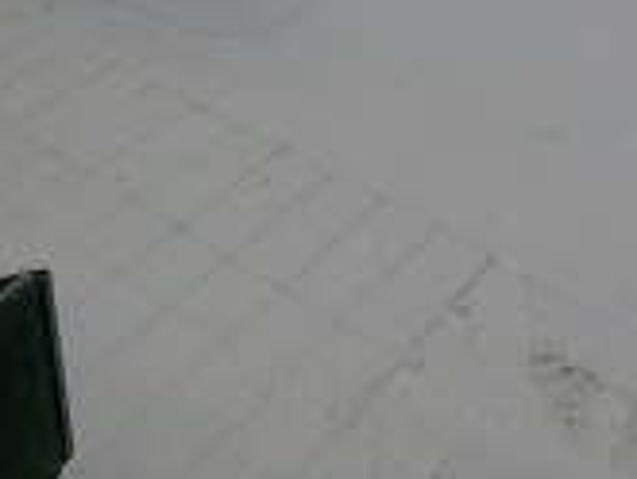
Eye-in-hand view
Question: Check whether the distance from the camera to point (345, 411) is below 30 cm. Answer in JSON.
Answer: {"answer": true}

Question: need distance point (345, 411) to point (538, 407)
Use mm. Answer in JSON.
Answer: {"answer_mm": 47}

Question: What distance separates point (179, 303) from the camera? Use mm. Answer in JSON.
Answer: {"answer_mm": 224}

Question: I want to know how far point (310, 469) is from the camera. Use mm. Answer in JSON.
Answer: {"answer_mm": 188}

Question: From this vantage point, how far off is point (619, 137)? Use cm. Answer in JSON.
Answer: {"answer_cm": 28.2}

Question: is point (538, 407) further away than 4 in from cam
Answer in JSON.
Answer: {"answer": true}

